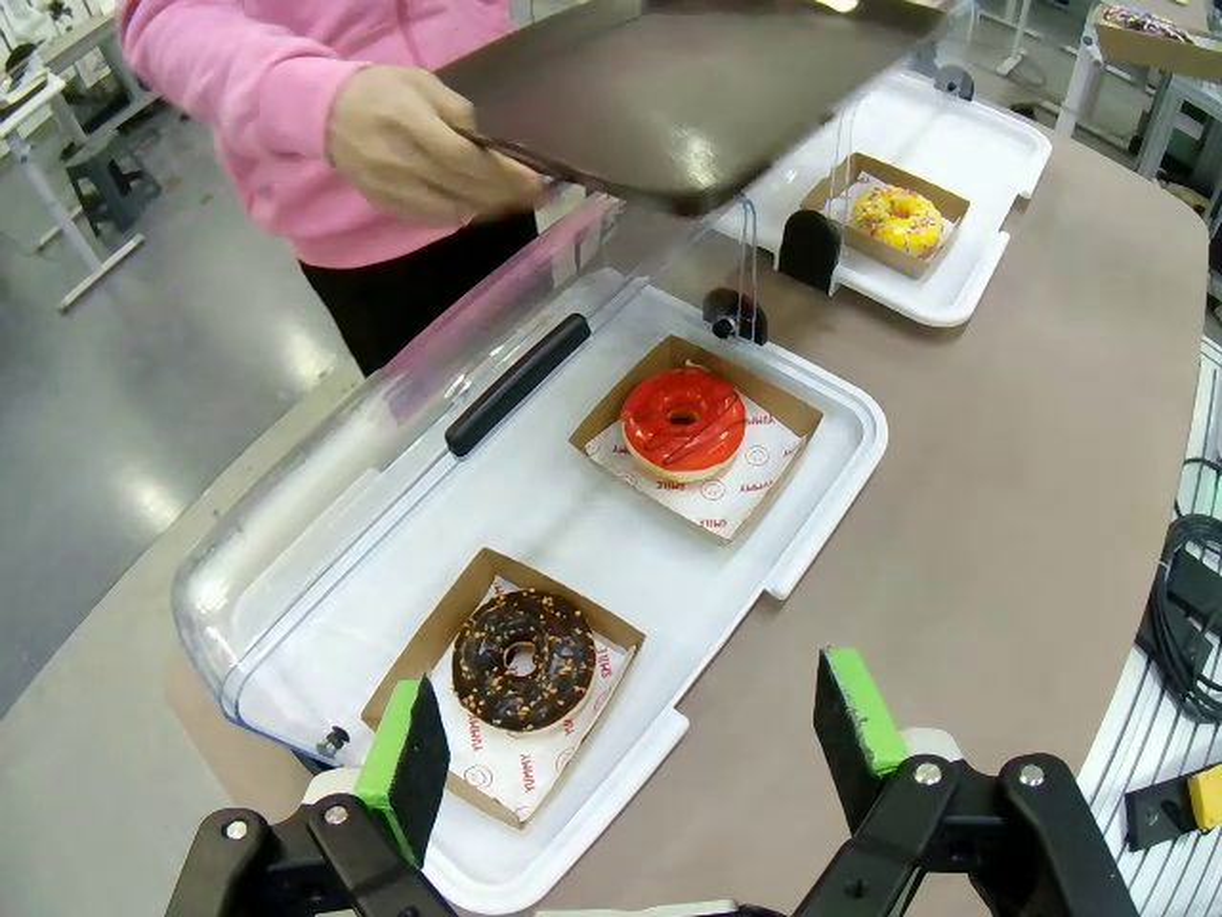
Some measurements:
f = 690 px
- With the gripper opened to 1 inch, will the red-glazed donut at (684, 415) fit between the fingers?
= no
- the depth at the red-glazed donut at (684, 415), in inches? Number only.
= 20.2
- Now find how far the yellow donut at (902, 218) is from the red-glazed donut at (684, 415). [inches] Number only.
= 12.7
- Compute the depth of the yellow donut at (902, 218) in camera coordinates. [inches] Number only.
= 23.9
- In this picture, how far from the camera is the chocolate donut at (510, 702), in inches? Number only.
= 15.9
